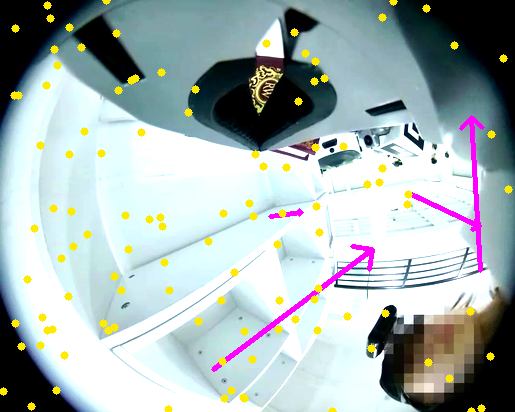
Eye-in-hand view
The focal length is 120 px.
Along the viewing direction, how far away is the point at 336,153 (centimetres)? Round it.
103 centimeters.
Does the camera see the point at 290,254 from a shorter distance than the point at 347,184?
Yes
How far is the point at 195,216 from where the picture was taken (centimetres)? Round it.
Depth: 36 centimeters.
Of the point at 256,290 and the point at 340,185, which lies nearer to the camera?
The point at 256,290 is closer.
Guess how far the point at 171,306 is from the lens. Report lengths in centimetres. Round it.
The depth is 9 centimeters.
